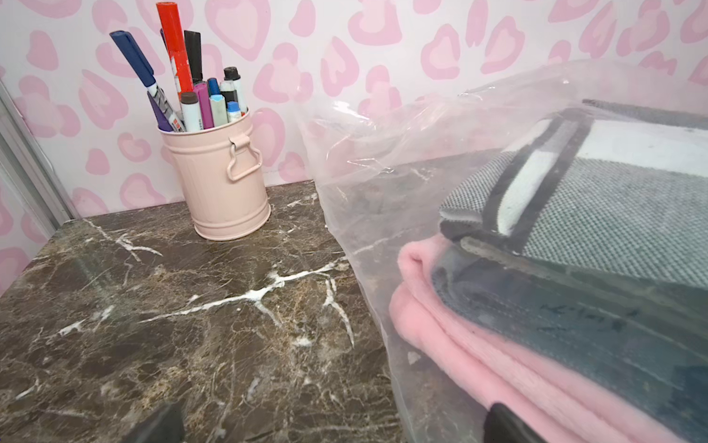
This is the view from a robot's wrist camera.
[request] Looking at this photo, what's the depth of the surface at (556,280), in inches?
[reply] 6.5 in from the camera.
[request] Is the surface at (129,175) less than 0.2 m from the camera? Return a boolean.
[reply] False
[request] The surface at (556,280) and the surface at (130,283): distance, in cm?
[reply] Roughly 35.2 cm in a straight line.
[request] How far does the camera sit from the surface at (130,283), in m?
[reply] 0.299 m or so.
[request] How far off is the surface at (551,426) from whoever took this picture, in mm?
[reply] About 163 mm.
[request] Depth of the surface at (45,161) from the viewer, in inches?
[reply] 15.3 in or so.
